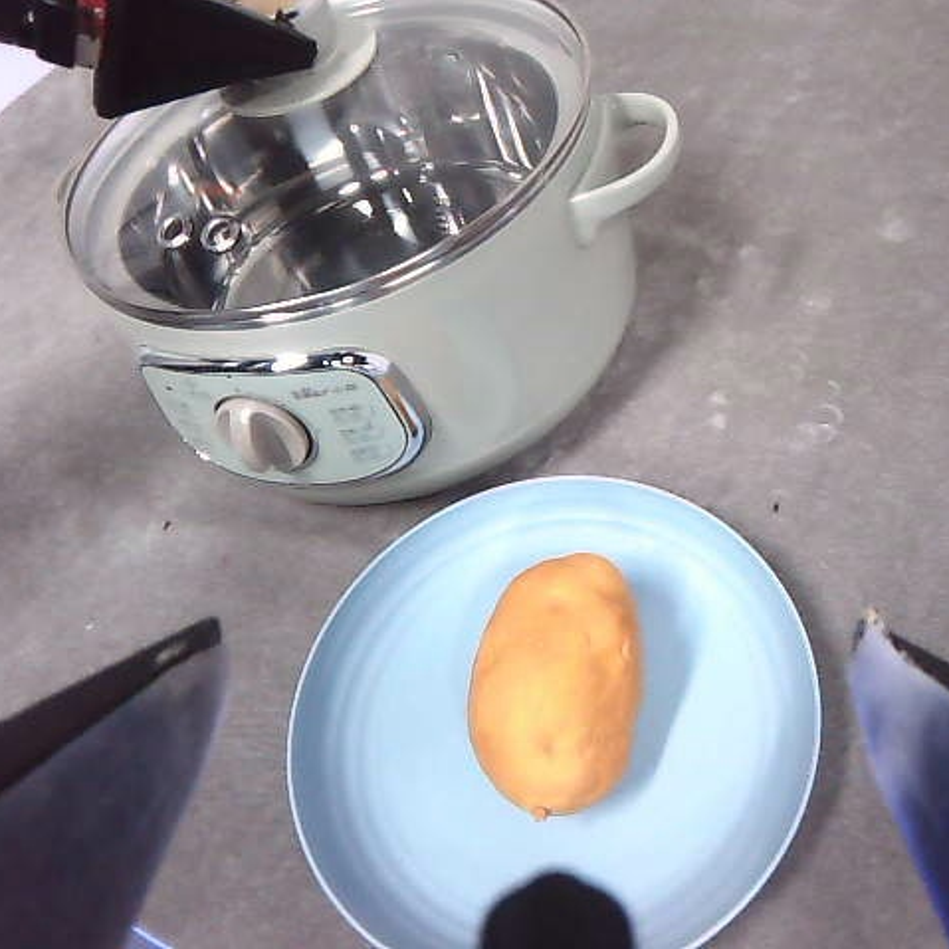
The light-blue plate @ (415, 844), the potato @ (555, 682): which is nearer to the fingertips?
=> The potato
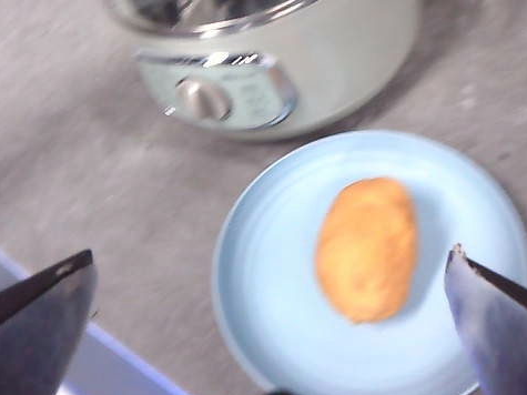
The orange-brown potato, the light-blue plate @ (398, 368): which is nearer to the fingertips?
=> The orange-brown potato
